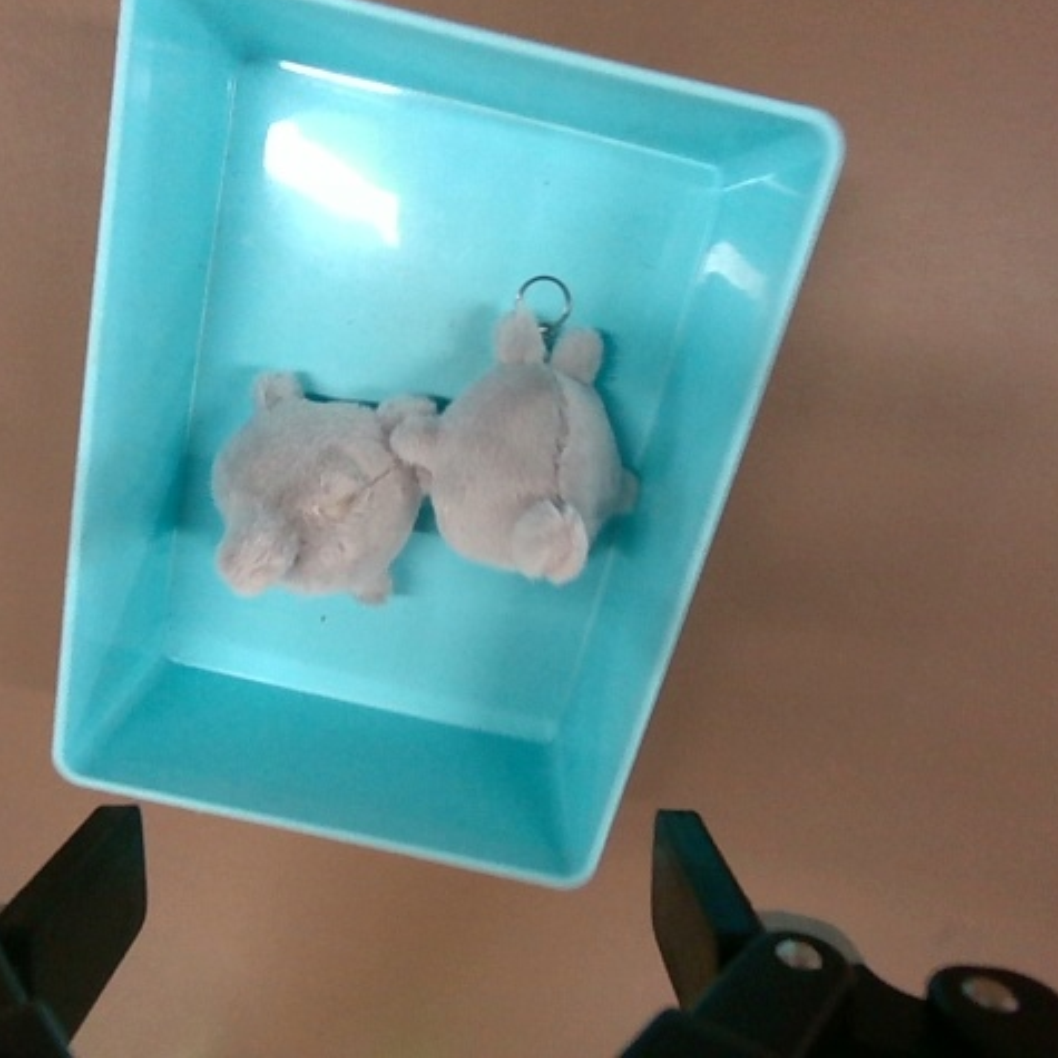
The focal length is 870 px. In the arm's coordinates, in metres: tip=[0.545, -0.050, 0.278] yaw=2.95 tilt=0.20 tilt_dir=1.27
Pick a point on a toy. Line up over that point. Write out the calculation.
Toy: pixel (413, 466)
Where the gripper would land: (439, 531)
Gap right in the picture: about -0.012 m
Gap up in the picture: about 0.025 m
Picture right, in the arm's axes = (cos(yaw), sin(yaw)) = (cos(2.95), sin(2.95)) = (-0.982, 0.190)
Picture up, in the arm's axes = (-sin(yaw), cos(yaw)) = (-0.190, -0.982)
Move = gap right * picture right + gap up * picture up = -0.012 * (-0.982, 0.190) + 0.025 * (-0.190, -0.982) = (0.007, -0.027) m
Target = tip + move = (0.545, -0.050) + (0.007, -0.027) = (0.552, -0.077) m
Length of the move = sqrt(0.007^2 + (-0.027)^2) = 0.028 m
Lined up before moving (within 0.02 m)? 0.028 >= 0.02, so no
